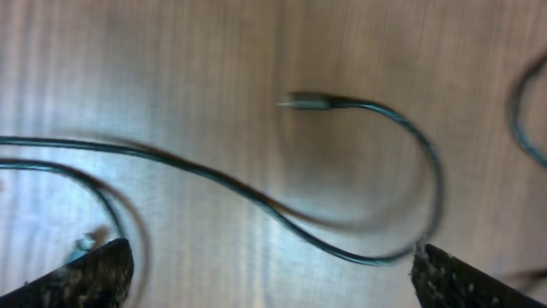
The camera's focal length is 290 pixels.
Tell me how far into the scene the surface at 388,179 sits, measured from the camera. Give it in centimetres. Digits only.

19.2

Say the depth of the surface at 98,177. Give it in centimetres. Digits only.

18.6

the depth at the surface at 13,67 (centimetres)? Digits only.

17.7

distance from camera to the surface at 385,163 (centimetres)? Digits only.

19.1

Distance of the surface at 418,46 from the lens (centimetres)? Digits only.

18.3

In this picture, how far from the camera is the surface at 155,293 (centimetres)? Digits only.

19.5

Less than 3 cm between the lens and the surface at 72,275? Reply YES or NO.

NO

